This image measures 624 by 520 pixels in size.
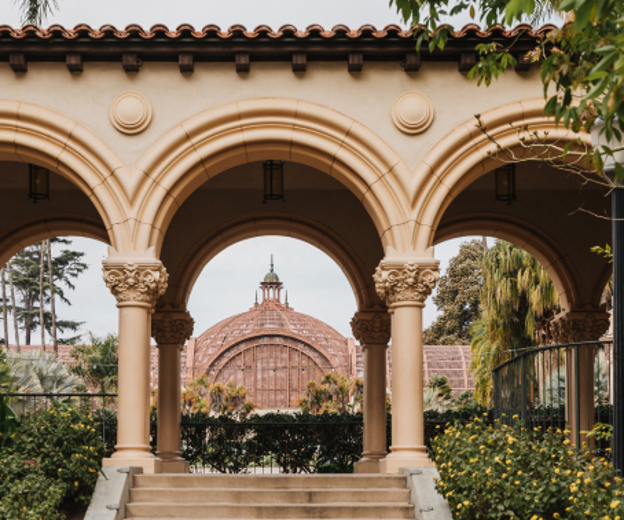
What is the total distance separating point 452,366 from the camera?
37.2 meters

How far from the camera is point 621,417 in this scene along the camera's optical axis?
23.4ft

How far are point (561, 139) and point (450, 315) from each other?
41.5 metres

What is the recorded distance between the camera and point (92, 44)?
11.1m

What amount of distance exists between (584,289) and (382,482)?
23.5 feet

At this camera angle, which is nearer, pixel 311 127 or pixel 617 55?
pixel 617 55

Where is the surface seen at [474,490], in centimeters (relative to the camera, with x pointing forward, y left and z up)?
(825, -153, -216)

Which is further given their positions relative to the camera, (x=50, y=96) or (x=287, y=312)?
(x=287, y=312)

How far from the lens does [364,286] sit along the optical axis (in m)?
15.3

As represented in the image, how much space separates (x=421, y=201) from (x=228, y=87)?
2915 millimetres

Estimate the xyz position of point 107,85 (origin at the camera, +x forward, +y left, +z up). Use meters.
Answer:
(11.36, 2.67, 2.27)

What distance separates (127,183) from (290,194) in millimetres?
4589

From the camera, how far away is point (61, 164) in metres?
11.3

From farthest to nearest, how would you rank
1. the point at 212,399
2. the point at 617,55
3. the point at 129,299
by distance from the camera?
the point at 212,399, the point at 129,299, the point at 617,55

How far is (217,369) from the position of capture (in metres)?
35.7

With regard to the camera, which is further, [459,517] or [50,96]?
[50,96]

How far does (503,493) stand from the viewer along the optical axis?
8.06 meters

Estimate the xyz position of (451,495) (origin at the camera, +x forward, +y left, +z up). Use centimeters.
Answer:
(880, -140, -236)

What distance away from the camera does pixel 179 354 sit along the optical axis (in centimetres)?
1529

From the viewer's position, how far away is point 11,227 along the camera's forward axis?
1511cm

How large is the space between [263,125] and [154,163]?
149 cm

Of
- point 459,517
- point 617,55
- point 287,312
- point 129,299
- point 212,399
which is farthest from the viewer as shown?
point 287,312

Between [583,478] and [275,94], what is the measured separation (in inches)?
251
